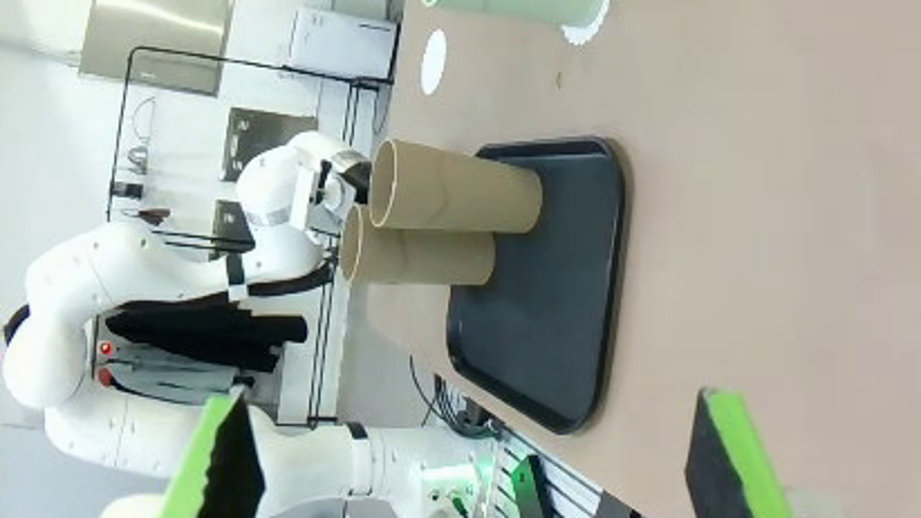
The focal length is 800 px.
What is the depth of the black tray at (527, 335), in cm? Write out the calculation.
Physical span ≈ 26.7 cm
Edges: (521, 412), (549, 142)
Apparent span = √((549 − 521)² + (412 − 142)²) = 271 px
Depth = focal length × physical span / apparent span = 800 × 26.7 / 271 = 78.8 cm
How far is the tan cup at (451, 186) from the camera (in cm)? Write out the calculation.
Physical span ≈ 16.8 cm
Edges: (373, 182), (541, 192)
Apparent span = √((541 − 373)² + (192 − 182)²) = 168 px
Depth = focal length × physical span / apparent span = 800 × 16.8 / 168 = 80.0 cm
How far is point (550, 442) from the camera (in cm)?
71.5
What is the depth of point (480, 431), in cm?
116.2
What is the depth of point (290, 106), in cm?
462.2
